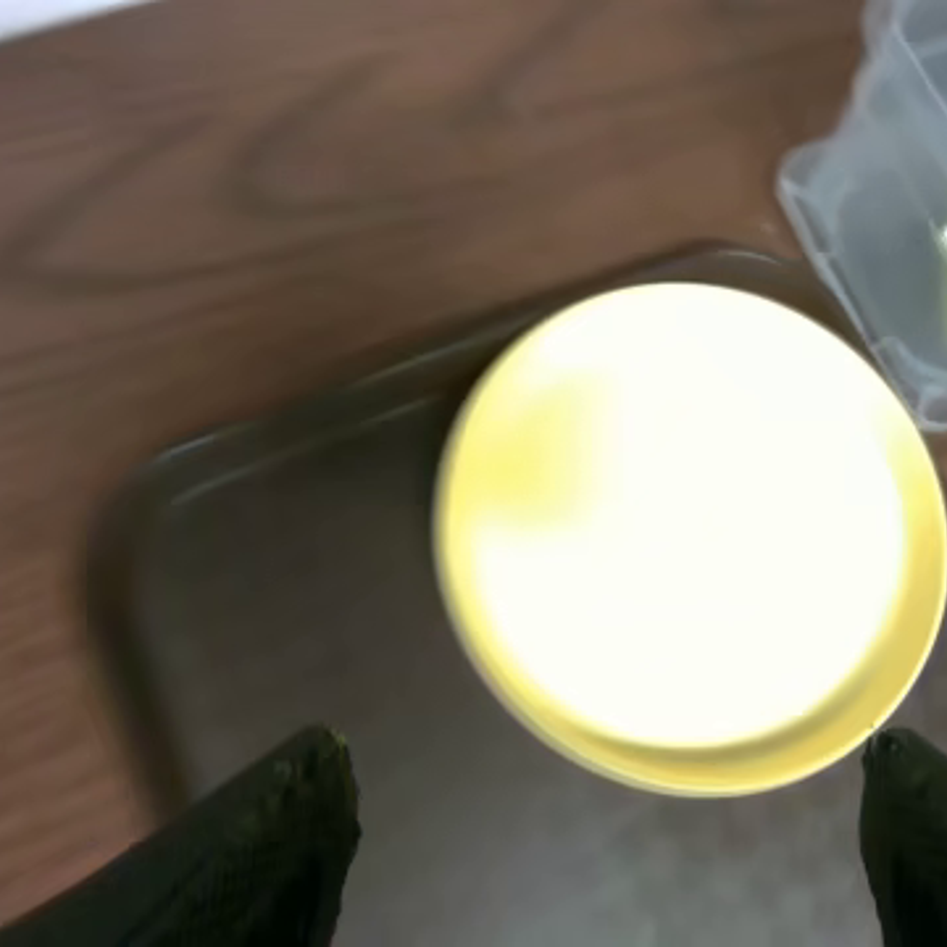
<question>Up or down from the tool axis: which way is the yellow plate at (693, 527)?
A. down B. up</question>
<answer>A. down</answer>
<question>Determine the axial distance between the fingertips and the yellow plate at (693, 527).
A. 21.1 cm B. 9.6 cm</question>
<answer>A. 21.1 cm</answer>
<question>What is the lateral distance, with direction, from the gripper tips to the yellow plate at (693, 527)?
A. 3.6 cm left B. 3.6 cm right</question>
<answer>B. 3.6 cm right</answer>
